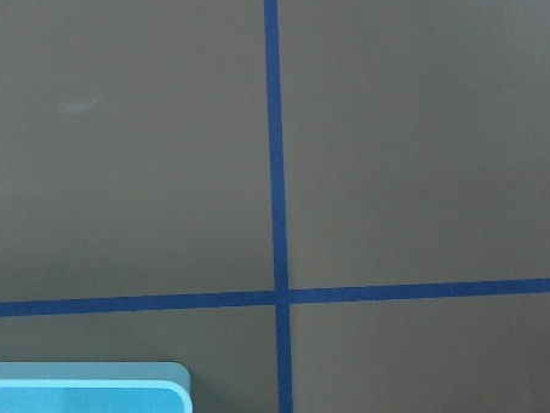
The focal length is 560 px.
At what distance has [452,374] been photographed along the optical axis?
1.346 feet

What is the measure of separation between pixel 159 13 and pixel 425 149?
22.3 cm

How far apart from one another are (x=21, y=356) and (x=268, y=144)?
0.233 meters

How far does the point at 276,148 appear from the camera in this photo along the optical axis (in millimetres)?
415

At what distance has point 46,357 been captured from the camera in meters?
0.390

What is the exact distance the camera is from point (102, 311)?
15.59 inches

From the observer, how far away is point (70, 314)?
39.4 centimetres

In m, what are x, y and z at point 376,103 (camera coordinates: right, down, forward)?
(0.075, -0.077, 0.423)

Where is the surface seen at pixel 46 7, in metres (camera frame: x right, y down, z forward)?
(-0.171, -0.149, 0.412)

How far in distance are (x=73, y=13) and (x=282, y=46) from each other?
159 mm

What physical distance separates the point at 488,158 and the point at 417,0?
5.15 inches

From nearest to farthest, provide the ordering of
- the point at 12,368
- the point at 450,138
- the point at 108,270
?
the point at 12,368, the point at 108,270, the point at 450,138

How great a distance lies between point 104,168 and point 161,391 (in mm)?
165

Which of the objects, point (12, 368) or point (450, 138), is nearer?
point (12, 368)

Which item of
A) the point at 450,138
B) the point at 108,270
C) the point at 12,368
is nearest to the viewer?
the point at 12,368

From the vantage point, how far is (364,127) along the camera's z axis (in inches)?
16.58

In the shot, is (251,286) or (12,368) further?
(251,286)

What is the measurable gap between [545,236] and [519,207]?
2.9 cm

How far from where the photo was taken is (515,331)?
41.6cm

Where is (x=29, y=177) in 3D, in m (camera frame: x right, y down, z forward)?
(-0.179, -0.021, 0.401)

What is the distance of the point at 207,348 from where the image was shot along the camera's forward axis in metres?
0.399

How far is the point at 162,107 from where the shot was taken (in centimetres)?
41.2
